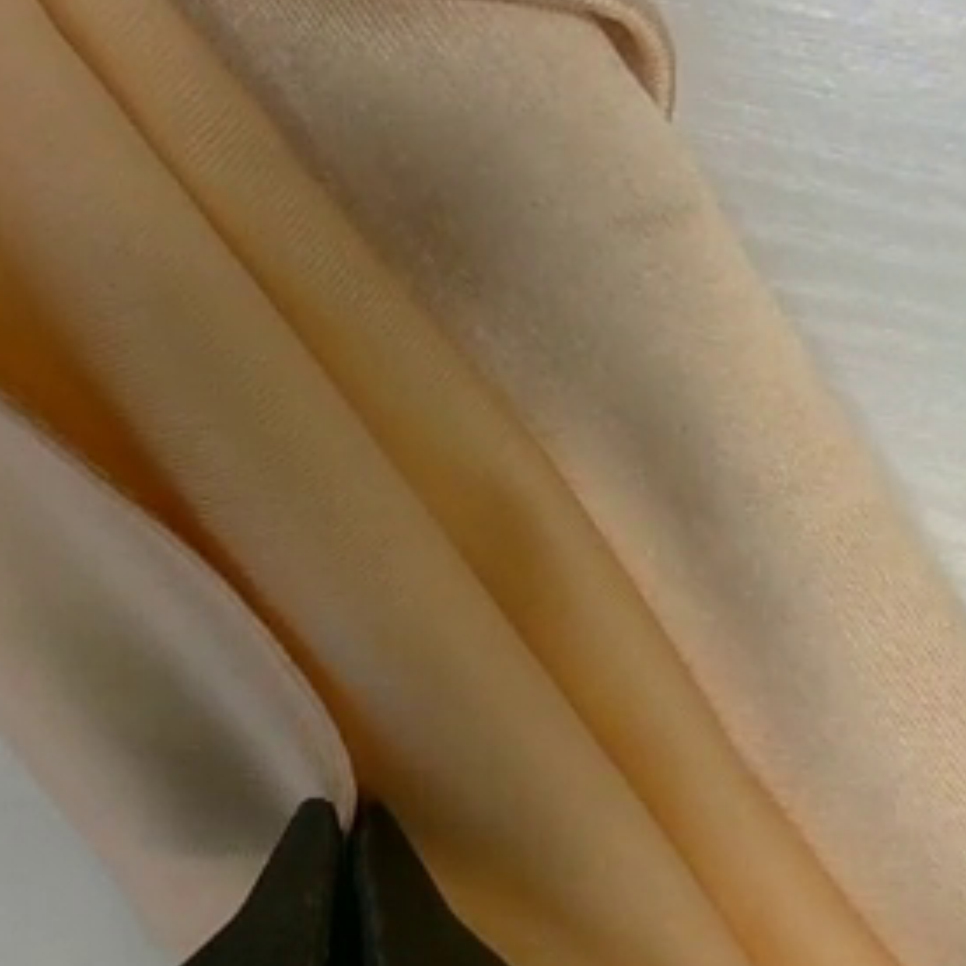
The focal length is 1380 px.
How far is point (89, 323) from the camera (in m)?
0.126
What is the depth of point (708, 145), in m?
0.121
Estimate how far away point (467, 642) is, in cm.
13.5
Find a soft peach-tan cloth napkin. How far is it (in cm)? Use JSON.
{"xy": [194, 239], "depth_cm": 12.3}
